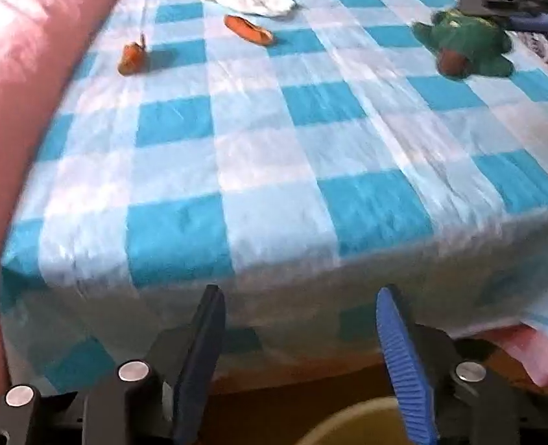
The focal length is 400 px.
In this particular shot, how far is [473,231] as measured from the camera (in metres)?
0.216

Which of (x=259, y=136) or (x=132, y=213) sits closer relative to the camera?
(x=132, y=213)

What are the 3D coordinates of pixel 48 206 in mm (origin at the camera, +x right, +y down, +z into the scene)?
(-144, -8, 226)

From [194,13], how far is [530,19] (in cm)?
36.1

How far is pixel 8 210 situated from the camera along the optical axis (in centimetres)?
22.5

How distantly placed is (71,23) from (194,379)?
429mm

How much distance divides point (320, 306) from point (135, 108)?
0.666ft

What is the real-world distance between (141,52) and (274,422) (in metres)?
0.489

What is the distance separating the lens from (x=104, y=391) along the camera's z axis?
0.234ft

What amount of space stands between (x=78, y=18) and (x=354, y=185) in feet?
1.224

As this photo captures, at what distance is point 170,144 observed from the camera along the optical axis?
263 millimetres

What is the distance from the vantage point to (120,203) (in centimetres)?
22.9

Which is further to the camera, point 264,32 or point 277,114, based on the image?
point 264,32

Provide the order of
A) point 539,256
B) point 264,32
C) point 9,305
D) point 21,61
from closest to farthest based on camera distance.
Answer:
point 9,305 → point 539,256 → point 21,61 → point 264,32

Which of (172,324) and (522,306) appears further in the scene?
(522,306)

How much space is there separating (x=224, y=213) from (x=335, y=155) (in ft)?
0.273

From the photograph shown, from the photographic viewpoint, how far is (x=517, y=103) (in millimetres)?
293

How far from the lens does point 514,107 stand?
0.291 meters

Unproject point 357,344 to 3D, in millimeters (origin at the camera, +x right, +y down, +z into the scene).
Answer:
(66, 99, 305)

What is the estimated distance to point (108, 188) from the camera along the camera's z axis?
9.31 inches

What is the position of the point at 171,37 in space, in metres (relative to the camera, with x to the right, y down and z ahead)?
(-0.109, -0.189, 0.373)

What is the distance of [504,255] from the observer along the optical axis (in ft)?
0.769

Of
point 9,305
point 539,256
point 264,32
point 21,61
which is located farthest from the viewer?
point 264,32
